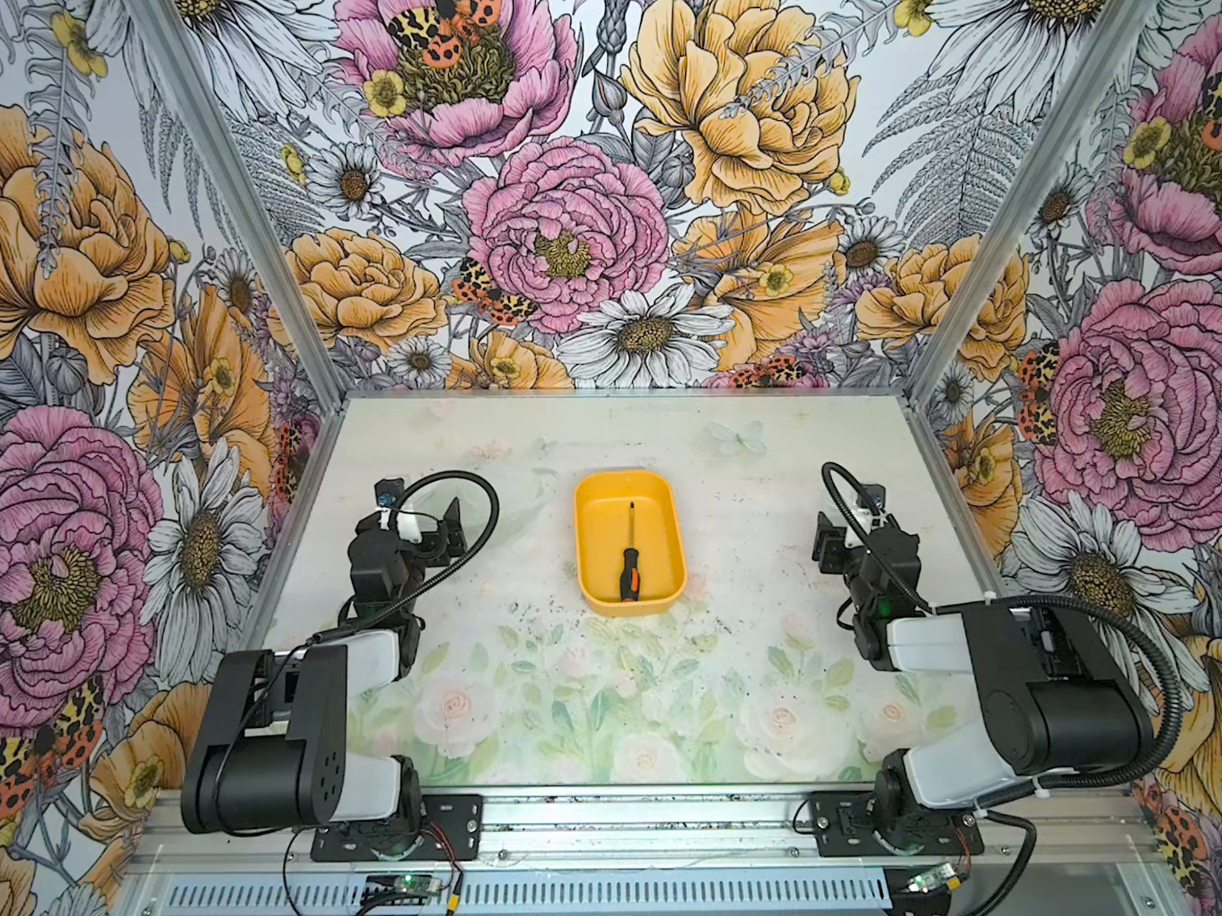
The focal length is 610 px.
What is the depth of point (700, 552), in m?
1.010
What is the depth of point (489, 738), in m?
0.824
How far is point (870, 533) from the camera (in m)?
0.756
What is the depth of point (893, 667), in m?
0.689
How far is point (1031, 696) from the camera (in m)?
0.464
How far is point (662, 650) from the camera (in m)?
0.902
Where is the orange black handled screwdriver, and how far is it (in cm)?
(631, 578), 93.9 cm
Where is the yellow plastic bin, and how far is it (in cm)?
(601, 506), 105.3 cm
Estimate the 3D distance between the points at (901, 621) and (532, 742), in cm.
49.3
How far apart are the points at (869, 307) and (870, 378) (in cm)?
19.1
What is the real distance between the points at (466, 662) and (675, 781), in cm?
33.0
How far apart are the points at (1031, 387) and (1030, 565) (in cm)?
27.9
